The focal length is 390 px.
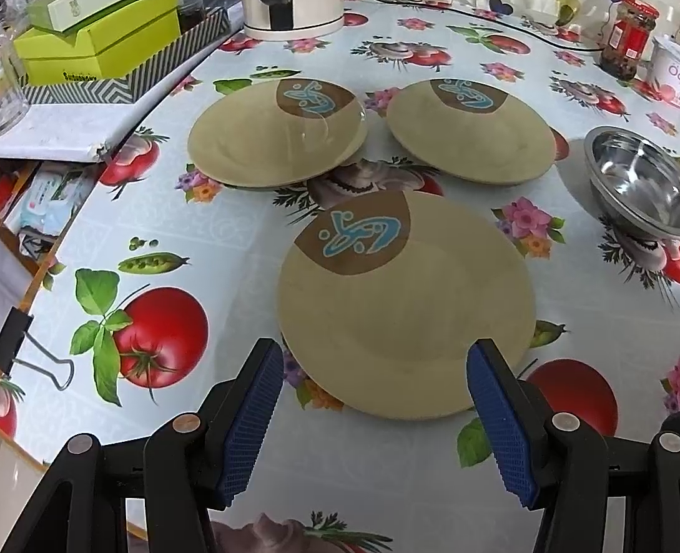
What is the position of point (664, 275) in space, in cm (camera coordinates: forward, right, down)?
(22.2, 25.3, 0.5)

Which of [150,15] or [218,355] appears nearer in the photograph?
[218,355]

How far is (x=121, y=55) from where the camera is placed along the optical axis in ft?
1.150

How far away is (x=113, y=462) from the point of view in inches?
2.73

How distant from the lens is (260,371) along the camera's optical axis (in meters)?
0.102

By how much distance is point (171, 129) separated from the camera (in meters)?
0.324

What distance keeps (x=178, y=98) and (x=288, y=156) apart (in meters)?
0.178

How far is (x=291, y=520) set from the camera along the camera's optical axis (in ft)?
0.517

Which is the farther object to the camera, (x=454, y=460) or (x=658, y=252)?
(x=658, y=252)

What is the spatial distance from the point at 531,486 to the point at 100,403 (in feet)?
0.734

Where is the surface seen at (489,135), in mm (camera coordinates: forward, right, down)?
(299, 129, -122)

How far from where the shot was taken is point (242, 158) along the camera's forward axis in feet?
0.923

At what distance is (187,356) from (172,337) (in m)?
0.017

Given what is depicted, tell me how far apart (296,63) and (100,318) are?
1.089 ft

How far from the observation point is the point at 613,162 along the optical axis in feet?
0.872

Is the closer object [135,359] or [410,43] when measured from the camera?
[135,359]

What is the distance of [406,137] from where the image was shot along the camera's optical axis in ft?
0.918

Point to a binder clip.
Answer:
(15,342)

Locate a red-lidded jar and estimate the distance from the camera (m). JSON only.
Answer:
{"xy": [627, 37], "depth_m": 0.354}

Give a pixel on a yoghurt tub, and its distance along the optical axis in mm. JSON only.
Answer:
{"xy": [676, 70], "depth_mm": 343}

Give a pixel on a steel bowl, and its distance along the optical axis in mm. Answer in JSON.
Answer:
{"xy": [645, 179], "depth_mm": 260}
